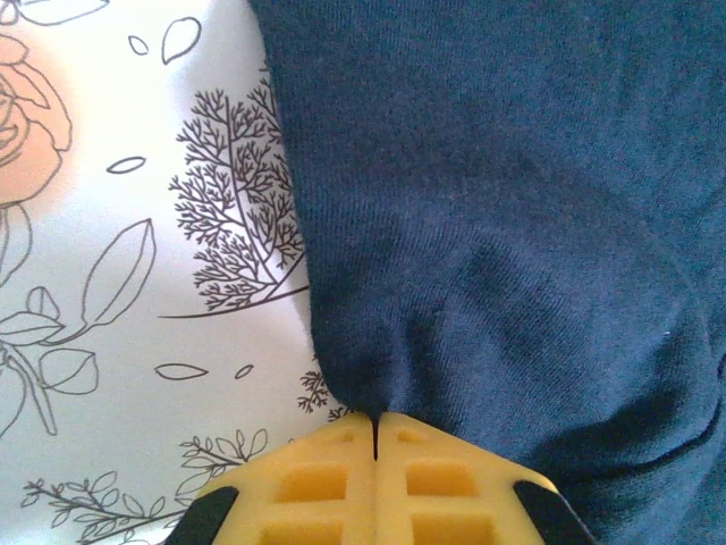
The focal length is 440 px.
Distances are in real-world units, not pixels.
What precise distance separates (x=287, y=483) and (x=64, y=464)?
1.67 inches

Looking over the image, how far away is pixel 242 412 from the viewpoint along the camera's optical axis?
3.39 inches

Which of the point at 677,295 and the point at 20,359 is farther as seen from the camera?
the point at 677,295

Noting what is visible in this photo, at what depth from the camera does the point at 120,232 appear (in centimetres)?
7.4

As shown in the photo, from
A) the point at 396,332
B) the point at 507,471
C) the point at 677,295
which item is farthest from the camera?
the point at 677,295

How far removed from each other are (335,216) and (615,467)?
0.094 metres

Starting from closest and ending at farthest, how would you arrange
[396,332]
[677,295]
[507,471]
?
[507,471]
[396,332]
[677,295]

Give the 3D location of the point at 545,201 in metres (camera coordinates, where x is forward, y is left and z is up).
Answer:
(0.092, -0.037, 0.015)

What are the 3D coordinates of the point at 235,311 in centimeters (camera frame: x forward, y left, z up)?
(8.2, 2.4, -0.7)

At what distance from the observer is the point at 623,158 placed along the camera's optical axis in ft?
0.333

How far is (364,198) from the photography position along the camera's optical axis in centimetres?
7.7

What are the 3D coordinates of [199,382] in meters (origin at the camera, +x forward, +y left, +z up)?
(0.083, 0.032, -0.020)

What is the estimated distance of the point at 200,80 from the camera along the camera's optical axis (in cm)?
7.3

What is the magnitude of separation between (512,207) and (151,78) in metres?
0.069

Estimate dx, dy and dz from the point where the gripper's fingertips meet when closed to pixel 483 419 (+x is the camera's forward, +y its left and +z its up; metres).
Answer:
(0.001, -0.023, 0.003)

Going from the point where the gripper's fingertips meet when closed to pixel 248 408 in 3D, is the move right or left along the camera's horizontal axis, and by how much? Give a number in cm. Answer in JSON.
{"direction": "left", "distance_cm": 2.5}

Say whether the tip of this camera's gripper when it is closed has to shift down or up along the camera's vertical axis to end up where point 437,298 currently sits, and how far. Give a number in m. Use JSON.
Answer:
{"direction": "up", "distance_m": 0.029}

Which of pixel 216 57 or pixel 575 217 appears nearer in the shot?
pixel 216 57

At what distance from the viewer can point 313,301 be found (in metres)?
0.085

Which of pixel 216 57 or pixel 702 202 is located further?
pixel 702 202

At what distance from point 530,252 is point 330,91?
0.049 metres

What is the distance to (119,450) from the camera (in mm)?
81

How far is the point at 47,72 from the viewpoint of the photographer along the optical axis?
0.221ft

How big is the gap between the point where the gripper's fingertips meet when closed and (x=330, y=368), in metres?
0.019

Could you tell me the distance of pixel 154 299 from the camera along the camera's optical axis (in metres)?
0.078

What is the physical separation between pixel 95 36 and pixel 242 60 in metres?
0.022
